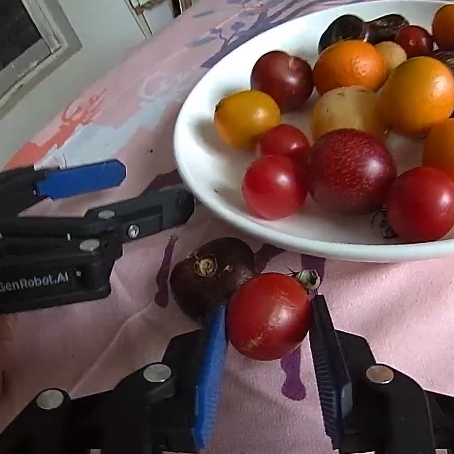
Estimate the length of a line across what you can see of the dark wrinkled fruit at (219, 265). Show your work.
Actual span ≈ 4.2 cm
Edges: (176, 304), (246, 243)
Apparent span = √((246 − 176)² + (304 − 243)²) = 93 px
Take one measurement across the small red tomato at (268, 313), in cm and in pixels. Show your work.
Actual span ≈ 3.1 cm
Edges: (268, 272), (268, 360)
Apparent span = 360 − 272 = 88 px
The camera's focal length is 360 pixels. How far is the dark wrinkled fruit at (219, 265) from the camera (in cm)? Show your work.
Depth = focal length × actual span / apparent span = 360 × 4.2 / 93 = 16.3 cm
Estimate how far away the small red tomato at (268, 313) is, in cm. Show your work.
Depth = focal length × actual span / apparent span = 360 × 3.1 / 88 = 12.7 cm
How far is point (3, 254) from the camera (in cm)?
10.0
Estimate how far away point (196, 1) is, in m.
1.30
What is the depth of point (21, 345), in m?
0.18
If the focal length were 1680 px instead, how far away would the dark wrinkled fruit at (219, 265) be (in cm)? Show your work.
Depth = focal length × actual span / apparent span = 1680 × 4.2 / 93 = 75.9 cm
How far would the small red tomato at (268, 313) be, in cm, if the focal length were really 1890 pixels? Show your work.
Depth = focal length × actual span / apparent span = 1890 × 3.1 / 88 = 66.6 cm
